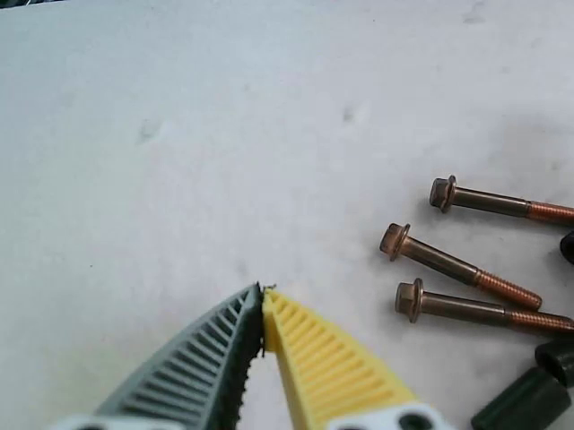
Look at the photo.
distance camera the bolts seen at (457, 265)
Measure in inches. 7 inches.
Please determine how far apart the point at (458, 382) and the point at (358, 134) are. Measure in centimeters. 15 centimeters.
